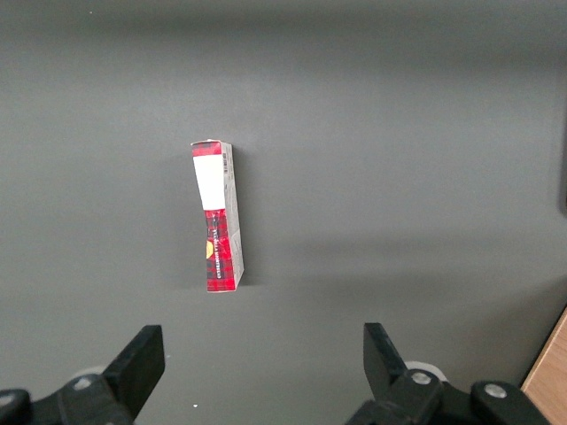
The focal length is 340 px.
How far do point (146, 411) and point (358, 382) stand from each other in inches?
15.46

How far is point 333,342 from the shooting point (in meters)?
0.578

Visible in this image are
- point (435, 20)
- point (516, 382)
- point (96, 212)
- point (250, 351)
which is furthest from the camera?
point (516, 382)

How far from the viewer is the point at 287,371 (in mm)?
589

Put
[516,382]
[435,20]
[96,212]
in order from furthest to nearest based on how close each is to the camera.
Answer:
[516,382]
[96,212]
[435,20]

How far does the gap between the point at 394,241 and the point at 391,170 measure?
0.112 metres

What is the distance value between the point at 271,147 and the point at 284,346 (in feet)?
1.082

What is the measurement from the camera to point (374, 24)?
0.481 meters

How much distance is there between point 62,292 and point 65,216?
0.128 m

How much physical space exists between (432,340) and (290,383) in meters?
0.254

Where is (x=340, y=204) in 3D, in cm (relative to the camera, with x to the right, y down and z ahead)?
(8.4, -2.0, 53.0)

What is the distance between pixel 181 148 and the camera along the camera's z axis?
514 millimetres

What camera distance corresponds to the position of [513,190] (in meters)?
0.526

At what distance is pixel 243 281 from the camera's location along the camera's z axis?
57.7 cm

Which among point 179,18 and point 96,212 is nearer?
point 179,18

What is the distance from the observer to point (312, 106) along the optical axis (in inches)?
19.81

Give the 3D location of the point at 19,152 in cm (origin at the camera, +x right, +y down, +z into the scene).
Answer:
(-40.2, -9.7, 51.5)

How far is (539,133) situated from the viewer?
1.674 ft

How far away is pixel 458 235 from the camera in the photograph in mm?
539

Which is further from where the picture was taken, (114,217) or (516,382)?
(516,382)

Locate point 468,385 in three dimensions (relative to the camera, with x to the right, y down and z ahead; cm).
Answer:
(33.9, 31.4, 63.6)

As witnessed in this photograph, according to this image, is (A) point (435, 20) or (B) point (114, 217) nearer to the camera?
(A) point (435, 20)

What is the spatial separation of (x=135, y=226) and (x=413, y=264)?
0.444 meters
